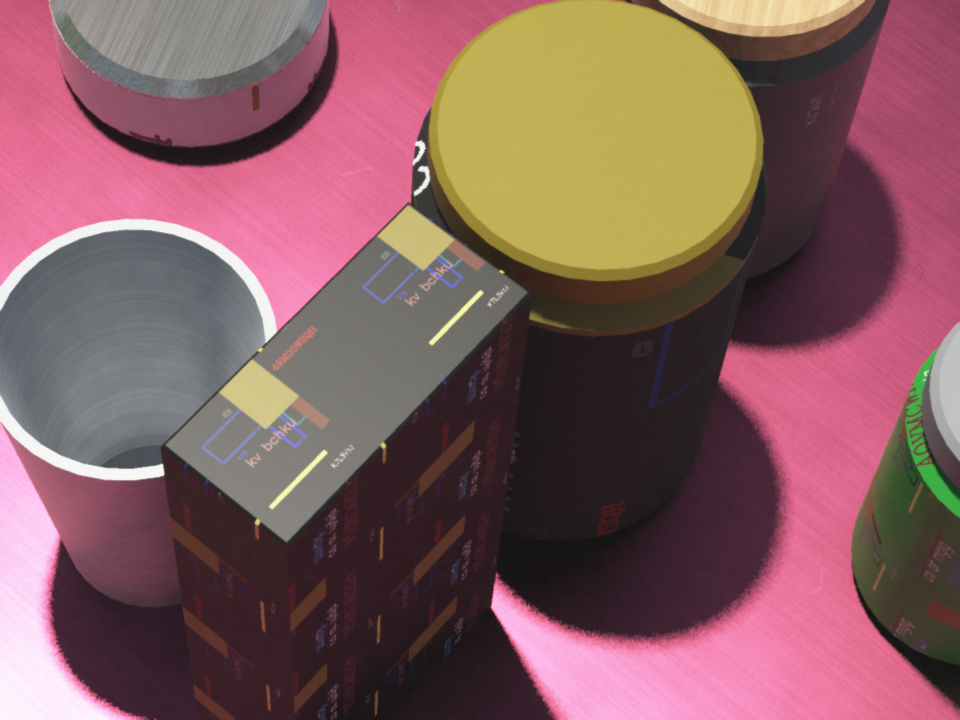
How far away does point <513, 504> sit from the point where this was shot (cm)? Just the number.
72.4
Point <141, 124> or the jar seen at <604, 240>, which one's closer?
jar seen at <604, 240>
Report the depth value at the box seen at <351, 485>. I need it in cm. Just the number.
55.6
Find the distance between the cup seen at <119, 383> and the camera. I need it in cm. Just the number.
72.1
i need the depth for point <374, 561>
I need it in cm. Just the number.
60.8
